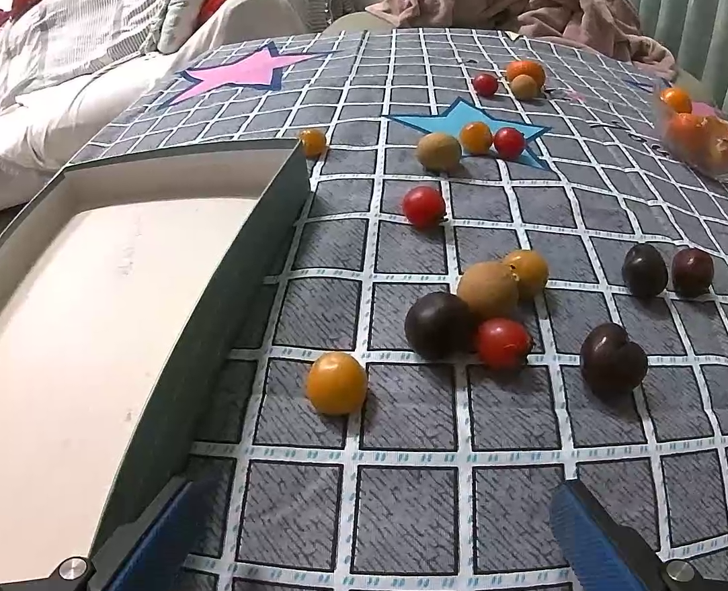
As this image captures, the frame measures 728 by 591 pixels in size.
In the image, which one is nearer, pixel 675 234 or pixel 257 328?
pixel 257 328

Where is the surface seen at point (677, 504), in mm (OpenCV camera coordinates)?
(119, 73, 108)

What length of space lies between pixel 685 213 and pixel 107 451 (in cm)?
36.5

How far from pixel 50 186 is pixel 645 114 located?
56.9 centimetres

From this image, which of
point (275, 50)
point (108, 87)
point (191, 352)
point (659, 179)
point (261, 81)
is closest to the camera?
point (191, 352)

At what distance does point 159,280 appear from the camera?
0.647 ft

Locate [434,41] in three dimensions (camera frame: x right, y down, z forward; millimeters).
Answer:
(93, -360, 496)

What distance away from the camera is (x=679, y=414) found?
0.132m

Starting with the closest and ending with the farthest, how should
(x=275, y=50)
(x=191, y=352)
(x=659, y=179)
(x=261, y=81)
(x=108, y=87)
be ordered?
(x=191, y=352), (x=659, y=179), (x=261, y=81), (x=275, y=50), (x=108, y=87)

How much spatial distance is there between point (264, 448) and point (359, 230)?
0.390ft

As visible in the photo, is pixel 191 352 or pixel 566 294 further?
pixel 566 294

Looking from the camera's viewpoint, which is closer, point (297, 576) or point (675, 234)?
point (297, 576)

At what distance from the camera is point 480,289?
0.157 meters

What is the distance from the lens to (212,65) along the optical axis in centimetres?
49.7

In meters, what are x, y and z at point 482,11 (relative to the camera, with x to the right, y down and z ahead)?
(0.264, -0.683, 0.783)

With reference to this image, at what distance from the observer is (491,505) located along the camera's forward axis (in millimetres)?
119

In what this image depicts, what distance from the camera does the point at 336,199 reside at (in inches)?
9.24

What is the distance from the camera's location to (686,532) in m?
0.100

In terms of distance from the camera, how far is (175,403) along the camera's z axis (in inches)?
4.98

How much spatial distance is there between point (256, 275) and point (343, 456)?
0.091 metres

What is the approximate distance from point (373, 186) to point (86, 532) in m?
0.228

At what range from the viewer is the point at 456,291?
0.182 metres

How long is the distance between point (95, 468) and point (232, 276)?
3.83 inches
